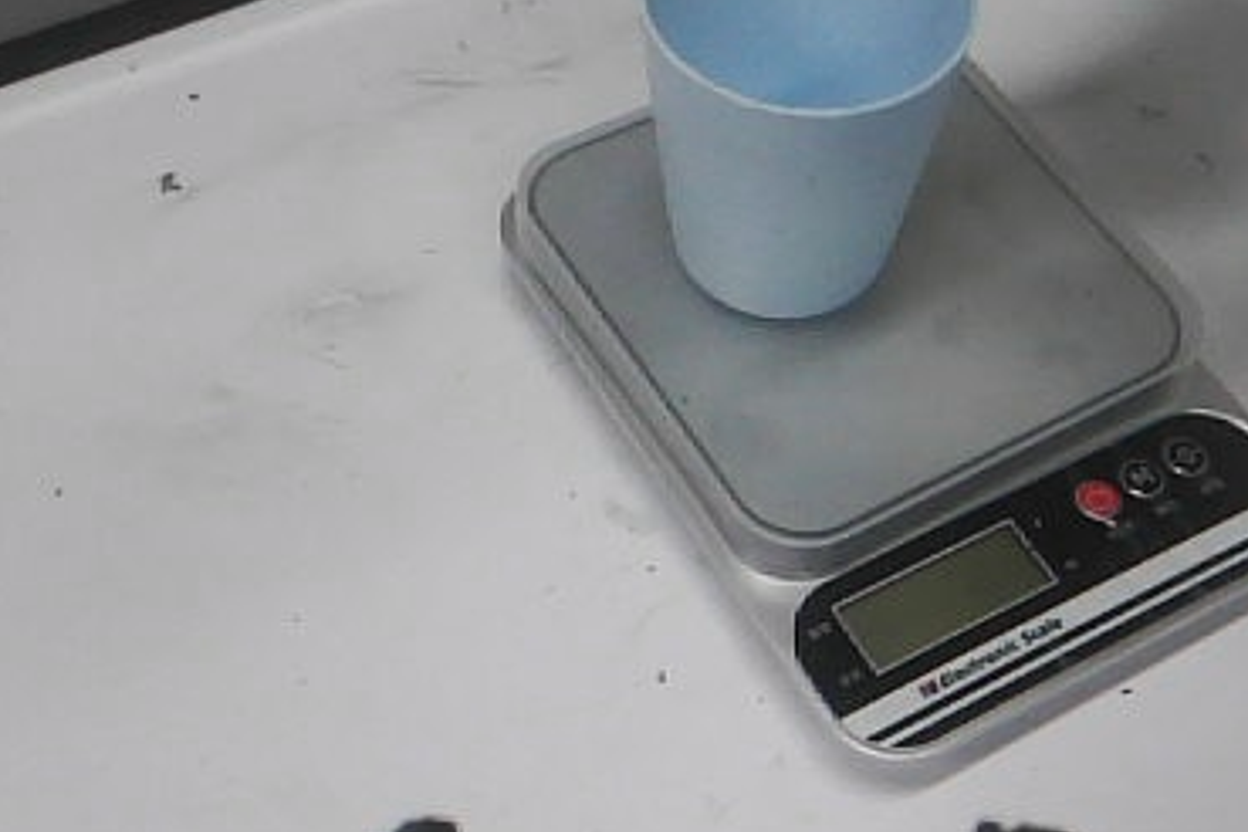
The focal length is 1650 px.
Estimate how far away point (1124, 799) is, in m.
0.40
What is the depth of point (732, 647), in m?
0.42
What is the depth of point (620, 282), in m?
0.43
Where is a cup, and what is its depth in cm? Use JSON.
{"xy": [803, 1], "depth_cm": 40.4}
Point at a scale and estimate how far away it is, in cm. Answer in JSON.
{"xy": [979, 492], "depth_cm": 41.5}
